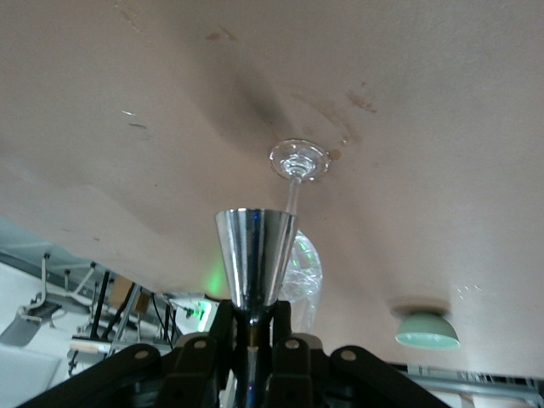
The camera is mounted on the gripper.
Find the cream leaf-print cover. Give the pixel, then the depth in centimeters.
Not in this picture
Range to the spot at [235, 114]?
About 33.5 cm
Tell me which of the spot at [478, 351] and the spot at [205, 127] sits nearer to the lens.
The spot at [205, 127]
